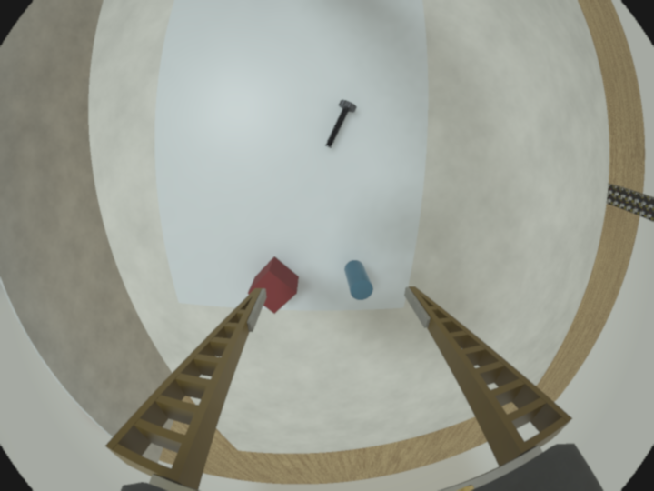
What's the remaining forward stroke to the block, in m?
Approx. 0.042 meters.
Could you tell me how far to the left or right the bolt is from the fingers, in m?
0.007 meters right.
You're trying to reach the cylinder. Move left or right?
Right.
